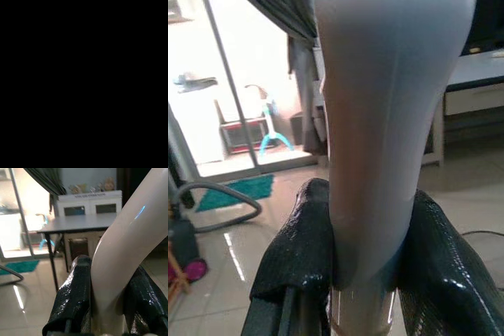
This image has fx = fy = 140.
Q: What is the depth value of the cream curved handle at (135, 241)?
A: 5.5 centimetres
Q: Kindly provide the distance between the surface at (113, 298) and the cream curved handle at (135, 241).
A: 2.8 centimetres
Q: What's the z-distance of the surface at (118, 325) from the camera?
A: 7.6 centimetres
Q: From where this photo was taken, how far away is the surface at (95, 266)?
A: 6.5 centimetres
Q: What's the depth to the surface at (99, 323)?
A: 7.2 centimetres
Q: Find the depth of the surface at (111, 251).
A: 6.1 centimetres
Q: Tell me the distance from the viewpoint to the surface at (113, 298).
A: 6.5 centimetres
